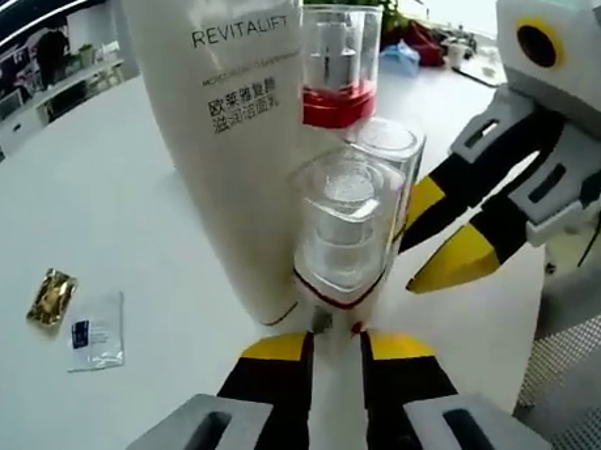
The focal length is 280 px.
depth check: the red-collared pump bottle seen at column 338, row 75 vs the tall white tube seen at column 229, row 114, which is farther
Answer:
red-collared pump bottle
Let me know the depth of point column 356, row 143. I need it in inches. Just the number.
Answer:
3.7
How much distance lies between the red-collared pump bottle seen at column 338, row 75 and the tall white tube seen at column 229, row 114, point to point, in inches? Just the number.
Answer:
2.1
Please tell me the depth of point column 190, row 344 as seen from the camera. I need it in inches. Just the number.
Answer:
6.3
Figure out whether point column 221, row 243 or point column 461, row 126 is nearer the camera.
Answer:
point column 221, row 243
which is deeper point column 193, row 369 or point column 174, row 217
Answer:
point column 174, row 217
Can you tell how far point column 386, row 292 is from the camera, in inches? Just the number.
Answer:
7.1
